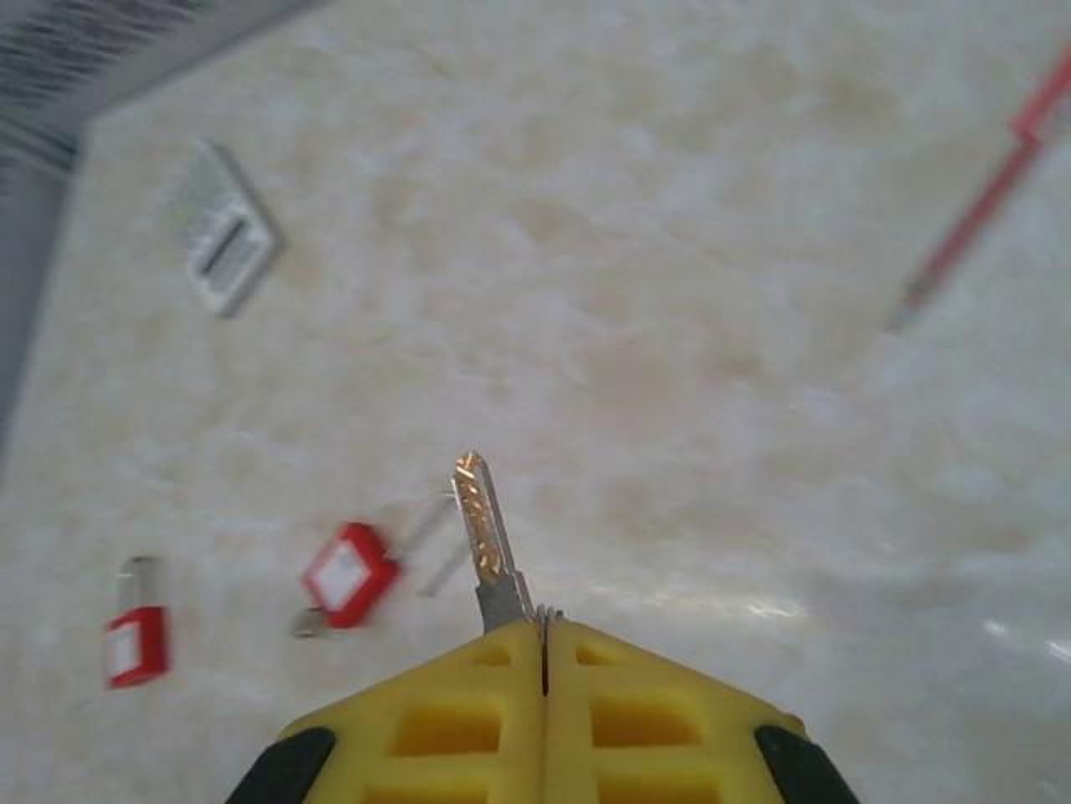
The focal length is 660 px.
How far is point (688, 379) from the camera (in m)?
0.307
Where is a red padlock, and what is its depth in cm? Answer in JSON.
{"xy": [136, 637], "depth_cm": 44.0}
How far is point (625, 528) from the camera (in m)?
0.306
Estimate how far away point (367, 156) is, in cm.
46.5
